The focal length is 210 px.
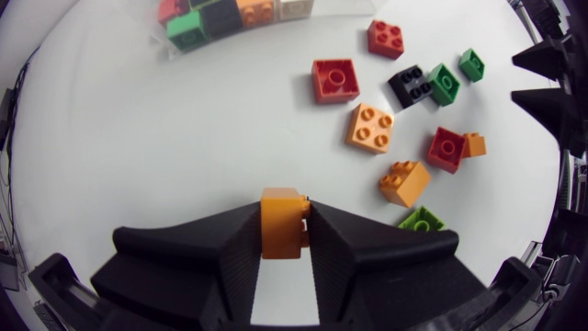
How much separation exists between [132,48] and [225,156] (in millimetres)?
182

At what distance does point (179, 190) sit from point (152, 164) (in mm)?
38

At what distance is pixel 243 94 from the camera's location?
16.9 cm

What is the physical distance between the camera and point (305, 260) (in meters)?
0.156

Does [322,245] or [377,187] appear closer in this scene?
[322,245]

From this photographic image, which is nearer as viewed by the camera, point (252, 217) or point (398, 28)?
point (252, 217)

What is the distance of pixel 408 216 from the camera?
160 millimetres

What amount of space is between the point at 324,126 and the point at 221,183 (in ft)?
0.314

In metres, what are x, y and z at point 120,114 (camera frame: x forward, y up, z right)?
(0.167, 0.037, -0.173)

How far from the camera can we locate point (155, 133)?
6.49 inches

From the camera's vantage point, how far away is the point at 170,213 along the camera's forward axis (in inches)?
6.22

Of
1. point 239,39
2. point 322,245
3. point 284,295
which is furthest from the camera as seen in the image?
point 239,39

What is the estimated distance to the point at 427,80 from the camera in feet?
0.548

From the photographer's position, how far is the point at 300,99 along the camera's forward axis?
169 mm

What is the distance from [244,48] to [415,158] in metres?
0.188

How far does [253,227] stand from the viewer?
0.078 m

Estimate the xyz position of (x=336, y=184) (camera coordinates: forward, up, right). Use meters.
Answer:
(0.163, -0.028, 0.041)

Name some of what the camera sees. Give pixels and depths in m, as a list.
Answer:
- orange brick (282, 223): 0.096 m
